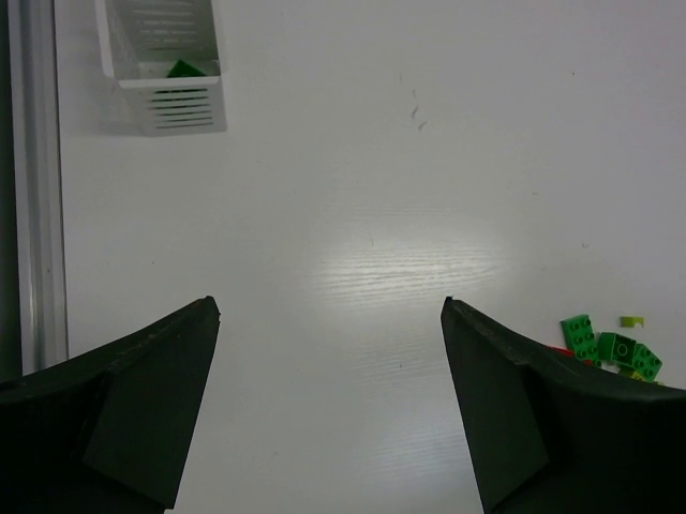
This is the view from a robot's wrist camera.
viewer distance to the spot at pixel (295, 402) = 40.2 centimetres
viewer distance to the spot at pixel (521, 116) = 49.5 centimetres
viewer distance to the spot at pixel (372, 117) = 45.0 centimetres
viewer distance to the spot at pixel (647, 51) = 55.2 centimetres
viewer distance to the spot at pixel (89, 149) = 38.1 centimetres
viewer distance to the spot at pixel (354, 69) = 45.0 centimetres
